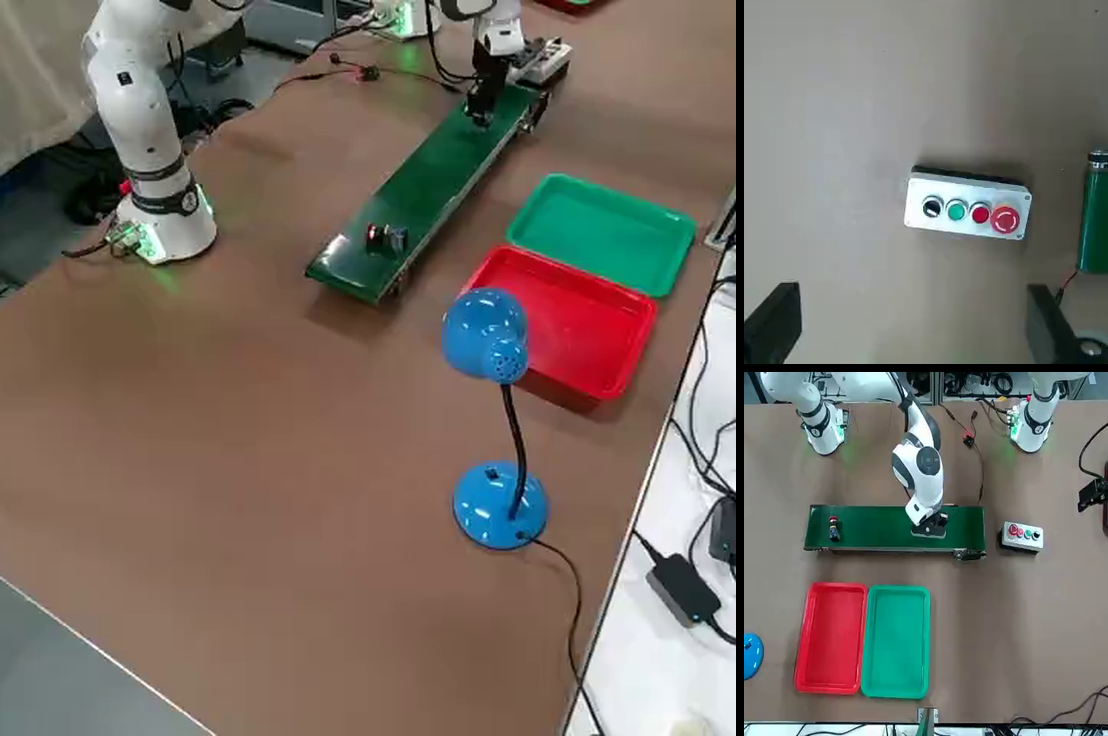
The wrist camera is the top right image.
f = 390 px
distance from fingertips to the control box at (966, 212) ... 14.5 inches
